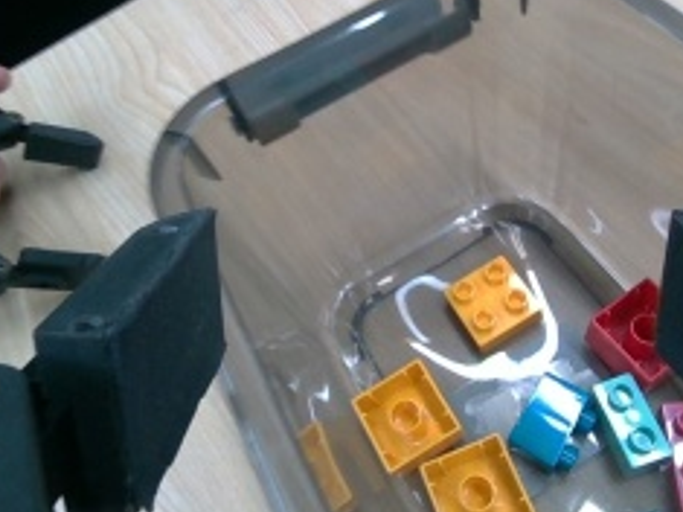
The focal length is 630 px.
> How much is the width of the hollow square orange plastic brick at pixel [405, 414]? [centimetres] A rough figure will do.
3 cm
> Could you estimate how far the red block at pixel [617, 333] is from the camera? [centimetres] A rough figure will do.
25 cm
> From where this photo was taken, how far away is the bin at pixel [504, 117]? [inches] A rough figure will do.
11 in
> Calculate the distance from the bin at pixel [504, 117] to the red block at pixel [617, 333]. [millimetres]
100 mm
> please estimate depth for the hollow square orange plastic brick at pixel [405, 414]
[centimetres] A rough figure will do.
25 cm
